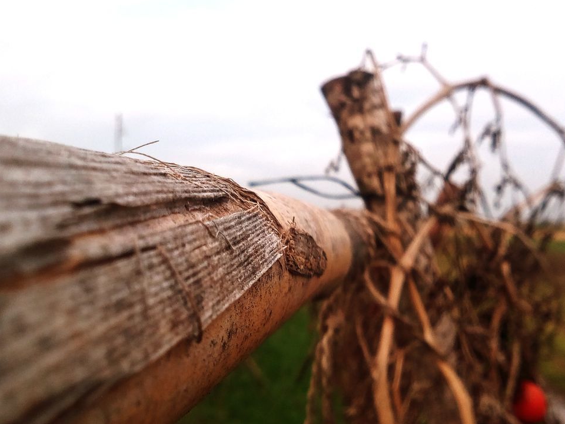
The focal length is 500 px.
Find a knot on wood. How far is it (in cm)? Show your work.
Position in the image: (303, 254)
Edge pixels: (288, 231), (318, 275)
Size in the image = √((318 − 288)² + (275 − 231)²) = 53 px
Physical size ≈ 1.9 cm
Distance = focal length × physical size ÷ size in the image = 500 × 1.9 ÷ 53 = 17.9 cm
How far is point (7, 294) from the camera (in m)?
0.08
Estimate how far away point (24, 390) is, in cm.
7.7
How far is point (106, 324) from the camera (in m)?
0.09
